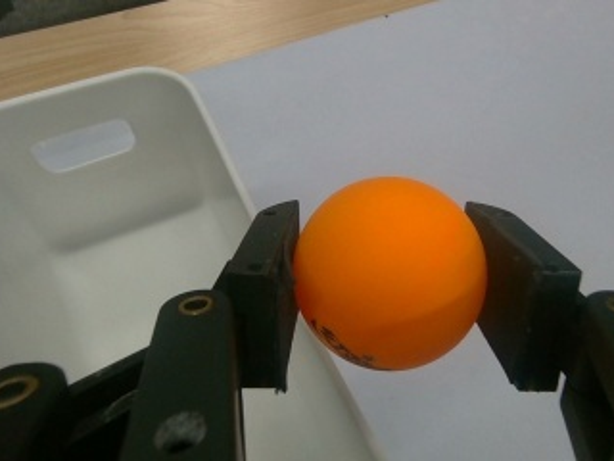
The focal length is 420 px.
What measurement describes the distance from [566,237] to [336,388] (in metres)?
0.213

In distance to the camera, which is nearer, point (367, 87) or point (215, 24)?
point (367, 87)

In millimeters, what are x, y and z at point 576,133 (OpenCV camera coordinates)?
(208, -75, 305)

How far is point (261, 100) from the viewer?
0.992ft

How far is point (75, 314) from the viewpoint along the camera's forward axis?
0.227m

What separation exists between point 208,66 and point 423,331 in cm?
31.9

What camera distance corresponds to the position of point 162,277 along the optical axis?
0.240m

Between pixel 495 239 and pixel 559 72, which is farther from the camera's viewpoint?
pixel 559 72

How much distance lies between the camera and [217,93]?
0.997ft

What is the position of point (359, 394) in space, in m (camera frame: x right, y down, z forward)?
(0.028, 0.087, 0.219)

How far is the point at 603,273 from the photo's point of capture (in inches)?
10.08

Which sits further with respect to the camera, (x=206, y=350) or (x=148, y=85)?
(x=148, y=85)

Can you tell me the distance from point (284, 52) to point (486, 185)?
181 millimetres

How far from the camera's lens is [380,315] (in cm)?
7.7

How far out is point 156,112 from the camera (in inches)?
7.57

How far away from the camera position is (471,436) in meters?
0.212

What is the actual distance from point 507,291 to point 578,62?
1.173ft
